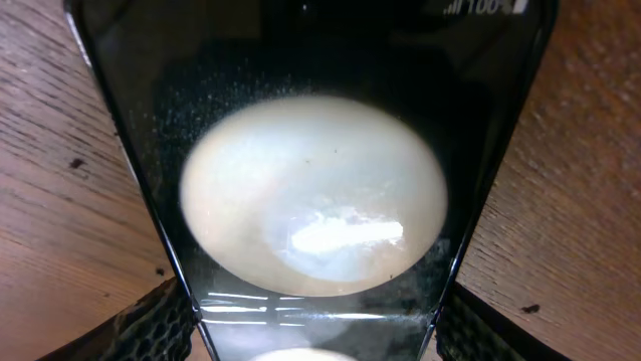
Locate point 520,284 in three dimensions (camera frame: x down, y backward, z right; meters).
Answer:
(0.030, -0.094, 0.058)

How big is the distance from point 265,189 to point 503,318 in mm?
59

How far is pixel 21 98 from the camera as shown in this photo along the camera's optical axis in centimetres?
6.8

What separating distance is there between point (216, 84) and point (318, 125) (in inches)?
0.80

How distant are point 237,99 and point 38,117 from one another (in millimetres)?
47

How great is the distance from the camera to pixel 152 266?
9.9 cm

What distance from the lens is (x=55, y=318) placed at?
0.120 metres

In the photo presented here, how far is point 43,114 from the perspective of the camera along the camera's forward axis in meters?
0.070

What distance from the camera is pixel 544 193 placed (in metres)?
0.075

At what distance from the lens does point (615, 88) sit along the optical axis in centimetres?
6.0

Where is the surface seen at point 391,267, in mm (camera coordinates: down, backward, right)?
(22, -81, 18)

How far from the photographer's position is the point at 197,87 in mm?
61

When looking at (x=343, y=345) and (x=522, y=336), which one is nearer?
(x=522, y=336)

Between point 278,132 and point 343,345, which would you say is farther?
point 343,345

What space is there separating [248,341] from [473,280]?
7.0 centimetres

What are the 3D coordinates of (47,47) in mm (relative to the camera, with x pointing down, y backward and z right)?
(-25, -62, -52)

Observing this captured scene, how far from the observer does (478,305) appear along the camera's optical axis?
77 millimetres

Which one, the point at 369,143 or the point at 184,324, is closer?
the point at 369,143

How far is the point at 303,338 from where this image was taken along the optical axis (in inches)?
3.85

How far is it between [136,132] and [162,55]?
1.7cm

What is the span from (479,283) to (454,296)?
1.4 centimetres
